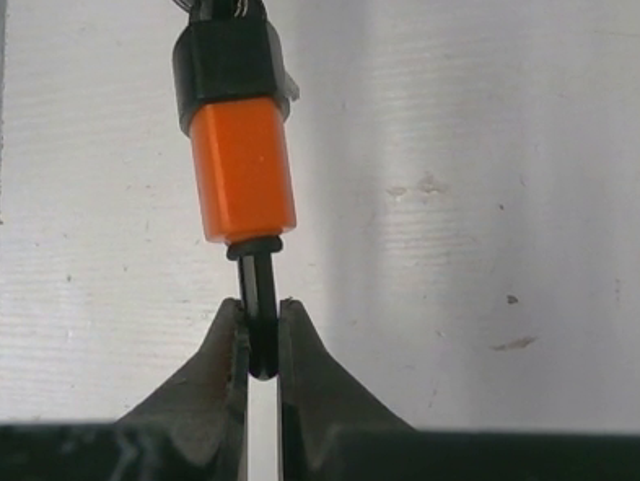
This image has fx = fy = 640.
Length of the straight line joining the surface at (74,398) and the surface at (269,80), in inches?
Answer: 8.5
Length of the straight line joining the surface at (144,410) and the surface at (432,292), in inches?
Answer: 7.1
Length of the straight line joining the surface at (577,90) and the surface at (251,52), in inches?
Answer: 6.6
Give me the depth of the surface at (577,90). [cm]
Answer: 24.5
